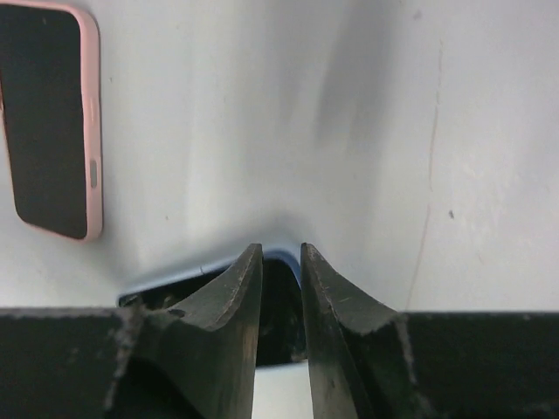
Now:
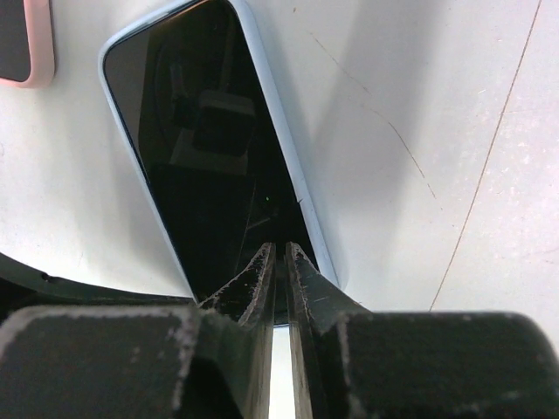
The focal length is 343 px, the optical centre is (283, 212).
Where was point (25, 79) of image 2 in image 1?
[82, 237]
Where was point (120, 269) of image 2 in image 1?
hidden
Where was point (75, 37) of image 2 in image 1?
[119, 210]
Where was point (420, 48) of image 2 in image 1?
[358, 252]
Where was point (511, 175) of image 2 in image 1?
hidden
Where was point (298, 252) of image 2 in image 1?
on the gripper
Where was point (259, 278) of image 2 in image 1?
on the gripper
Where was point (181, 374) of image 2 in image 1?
on the gripper
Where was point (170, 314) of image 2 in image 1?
on the gripper
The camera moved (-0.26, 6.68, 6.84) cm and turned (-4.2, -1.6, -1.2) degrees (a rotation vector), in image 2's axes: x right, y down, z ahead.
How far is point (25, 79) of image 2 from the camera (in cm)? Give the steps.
In image 1: (82, 237)
Lens distortion: small
With the camera's turn undone = (82, 237) rotated by (4.2, 1.6, 1.2) degrees = (95, 208)
Disparity in y = 208 - 79 = 129 px
Pixels from centre = 208 - 212 = -4 px
Depth = (focal length * move down - pixels from centre * move ahead) / disparity = (343 * 6.68 - (-4) * 6.84) / 129 = (2291.24 - (-27.36)) / 129 = 2318.6 / 129 = 18.0 cm
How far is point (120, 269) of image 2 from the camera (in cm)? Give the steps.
In image 1: hidden, so can't triangulate
Depth by eye: about 21.4 cm
